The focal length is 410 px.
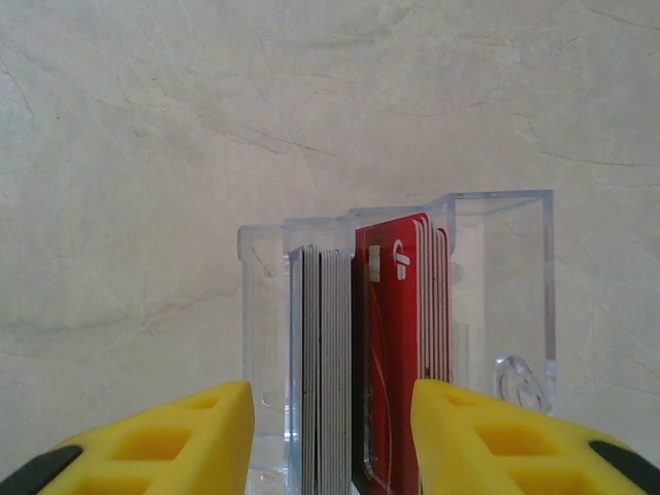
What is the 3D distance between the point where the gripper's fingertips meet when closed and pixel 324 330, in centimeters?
2.5

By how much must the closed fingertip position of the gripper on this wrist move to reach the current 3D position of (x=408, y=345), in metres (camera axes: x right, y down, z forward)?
(0.019, -0.011, 0.008)

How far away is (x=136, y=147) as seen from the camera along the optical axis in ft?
0.687

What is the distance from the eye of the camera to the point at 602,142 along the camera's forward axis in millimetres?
182

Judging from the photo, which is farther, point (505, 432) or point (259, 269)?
point (259, 269)

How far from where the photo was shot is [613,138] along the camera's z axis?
0.182 meters

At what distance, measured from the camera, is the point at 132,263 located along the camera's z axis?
0.679ft

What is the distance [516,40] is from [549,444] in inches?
7.39

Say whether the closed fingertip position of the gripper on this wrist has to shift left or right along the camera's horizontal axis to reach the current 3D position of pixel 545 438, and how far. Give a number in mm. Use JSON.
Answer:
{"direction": "right", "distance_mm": 34}

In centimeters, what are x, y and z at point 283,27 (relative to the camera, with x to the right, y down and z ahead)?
(-2.1, -11.1, 20.2)

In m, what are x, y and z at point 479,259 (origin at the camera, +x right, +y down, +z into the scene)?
(0.071, 0.005, 0.187)

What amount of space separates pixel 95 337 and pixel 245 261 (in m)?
0.090

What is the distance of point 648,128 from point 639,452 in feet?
0.469

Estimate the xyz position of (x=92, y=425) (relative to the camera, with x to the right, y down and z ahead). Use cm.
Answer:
(-12.0, 9.1, 20.7)

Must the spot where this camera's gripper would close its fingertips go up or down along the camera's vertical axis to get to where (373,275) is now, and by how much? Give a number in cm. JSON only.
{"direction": "up", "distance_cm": 2.7}

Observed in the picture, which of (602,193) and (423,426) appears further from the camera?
(602,193)

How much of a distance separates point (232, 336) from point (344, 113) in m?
0.122

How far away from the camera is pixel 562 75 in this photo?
18.5 centimetres

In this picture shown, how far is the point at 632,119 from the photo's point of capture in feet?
0.593

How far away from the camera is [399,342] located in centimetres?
10.5

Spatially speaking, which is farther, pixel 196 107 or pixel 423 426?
pixel 196 107

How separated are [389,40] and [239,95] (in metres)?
0.078

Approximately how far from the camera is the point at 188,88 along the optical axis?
0.207 metres

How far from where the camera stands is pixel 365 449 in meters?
0.119

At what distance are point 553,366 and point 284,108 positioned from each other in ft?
0.574
